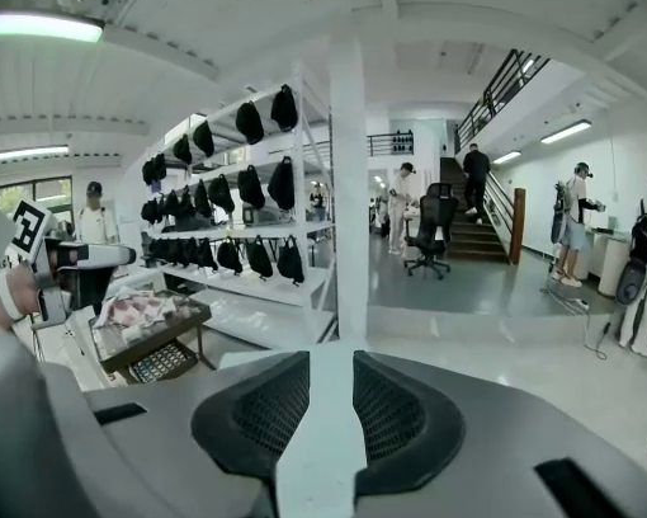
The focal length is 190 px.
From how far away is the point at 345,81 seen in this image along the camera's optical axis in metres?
1.131

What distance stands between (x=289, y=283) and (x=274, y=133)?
1.312 m

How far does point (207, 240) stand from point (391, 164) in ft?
18.941

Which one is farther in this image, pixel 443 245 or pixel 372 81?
pixel 372 81

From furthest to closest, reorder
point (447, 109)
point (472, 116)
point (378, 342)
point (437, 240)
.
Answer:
point (447, 109) > point (472, 116) > point (437, 240) > point (378, 342)

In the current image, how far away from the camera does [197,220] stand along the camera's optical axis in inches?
64.87

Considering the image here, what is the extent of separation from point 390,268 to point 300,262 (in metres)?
1.916

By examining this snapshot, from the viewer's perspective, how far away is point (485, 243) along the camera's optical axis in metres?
2.792

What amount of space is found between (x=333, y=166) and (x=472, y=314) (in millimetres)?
1641

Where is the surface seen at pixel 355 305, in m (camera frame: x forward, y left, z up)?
(1.561, -0.267, -0.388)

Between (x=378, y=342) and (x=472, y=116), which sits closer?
(x=378, y=342)

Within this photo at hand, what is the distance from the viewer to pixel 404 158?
17.016 ft

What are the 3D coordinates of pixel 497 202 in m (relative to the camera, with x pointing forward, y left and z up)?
(2.911, -3.474, 1.140)

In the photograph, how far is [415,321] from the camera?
1.511 m

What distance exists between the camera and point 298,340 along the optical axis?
1.474 m

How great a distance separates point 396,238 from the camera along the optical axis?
11.257 ft

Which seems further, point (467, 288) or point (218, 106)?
point (218, 106)

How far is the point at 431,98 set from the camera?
4388mm

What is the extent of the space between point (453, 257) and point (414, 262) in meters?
1.048

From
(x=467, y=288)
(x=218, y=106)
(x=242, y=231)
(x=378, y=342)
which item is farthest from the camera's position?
(x=218, y=106)

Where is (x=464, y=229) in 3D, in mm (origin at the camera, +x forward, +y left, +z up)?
(3147, -2724, 579)

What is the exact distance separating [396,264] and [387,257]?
0.478m

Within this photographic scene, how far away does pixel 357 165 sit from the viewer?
4.231 feet
